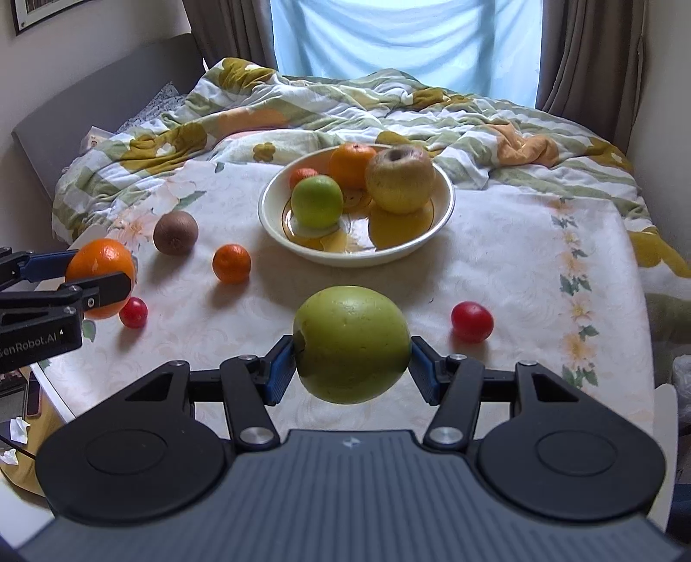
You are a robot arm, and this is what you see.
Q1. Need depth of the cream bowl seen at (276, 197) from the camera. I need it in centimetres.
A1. 34.1

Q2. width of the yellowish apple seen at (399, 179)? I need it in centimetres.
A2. 6.7

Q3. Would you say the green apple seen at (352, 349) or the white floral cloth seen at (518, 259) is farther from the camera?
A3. white floral cloth

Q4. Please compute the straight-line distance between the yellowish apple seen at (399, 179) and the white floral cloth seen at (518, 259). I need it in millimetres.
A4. 138

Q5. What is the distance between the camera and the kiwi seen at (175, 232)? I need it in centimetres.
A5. 30.3

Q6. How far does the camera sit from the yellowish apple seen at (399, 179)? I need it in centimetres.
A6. 28.5

